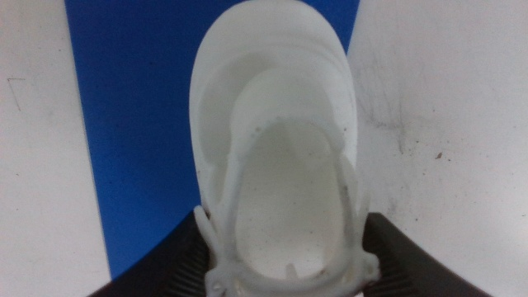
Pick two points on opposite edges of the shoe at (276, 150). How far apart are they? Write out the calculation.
Physical size: about 7.1 cm
Edges: (195, 162), (355, 140)
Size in the image = sqrt((355 - 195)^2 + (162 - 140)^2) = 162 px
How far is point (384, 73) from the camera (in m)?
0.147
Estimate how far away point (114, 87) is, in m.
0.155
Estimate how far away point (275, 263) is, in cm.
13.6
